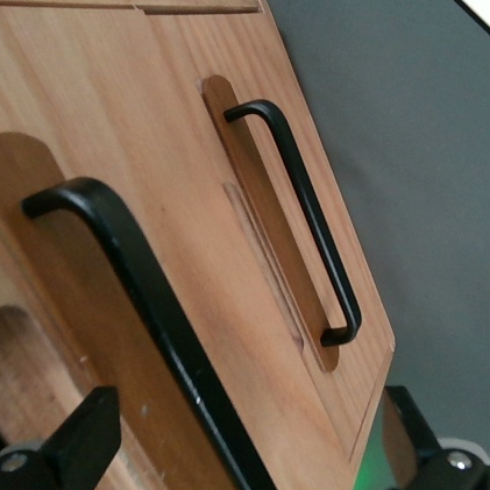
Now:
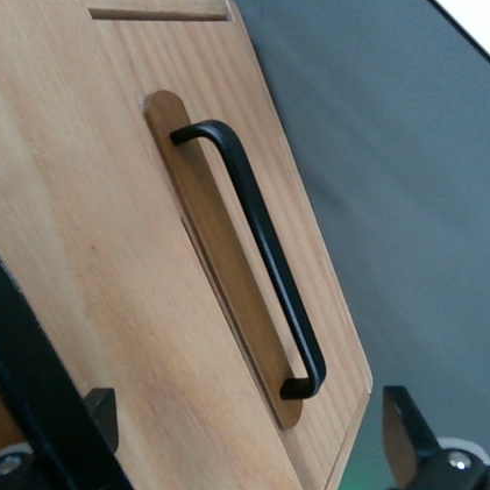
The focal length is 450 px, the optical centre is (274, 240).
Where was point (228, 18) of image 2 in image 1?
[259, 10]
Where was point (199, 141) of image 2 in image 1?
[247, 119]
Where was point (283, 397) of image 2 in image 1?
[323, 344]
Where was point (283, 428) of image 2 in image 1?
[324, 371]
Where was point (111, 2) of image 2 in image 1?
[170, 0]
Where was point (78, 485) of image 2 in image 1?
on the gripper
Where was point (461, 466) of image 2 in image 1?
on the gripper
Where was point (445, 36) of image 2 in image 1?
[457, 20]
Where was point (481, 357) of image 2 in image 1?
out of view
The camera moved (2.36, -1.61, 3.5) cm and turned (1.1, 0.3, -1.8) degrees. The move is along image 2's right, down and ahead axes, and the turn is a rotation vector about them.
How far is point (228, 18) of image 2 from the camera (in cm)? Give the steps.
Match in image 1: (259, 10)
Lens distortion: small
With the camera's turn undone = (259, 10) rotated by (-1.1, -0.3, 1.8) degrees = (264, 20)
Parallax in x = 264 - 228 = 36 px
Pixels from centre = 264 - 274 = -10 px
Depth = (focal length * move right - pixels from centre * move ahead) / parallax = (450 * 2.36 - (-10) * 3.5) / 36 = (1062 - (-35)) / 36 = 1097 / 36 = 30.5 cm
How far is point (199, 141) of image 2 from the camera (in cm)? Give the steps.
Match in image 1: (247, 119)
Lens distortion: small
With the camera's turn undone = (247, 119) rotated by (-1.1, -0.3, 1.8) degrees = (248, 127)
Parallax in x = 248 - 199 = 49 px
Pixels from centre = 248 - 274 = -26 px
Depth = (focal length * move right - pixels from centre * move ahead) / parallax = (450 * 2.36 - (-26) * 3.5) / 49 = (1062 - (-91)) / 49 = 1153 / 49 = 23.5 cm
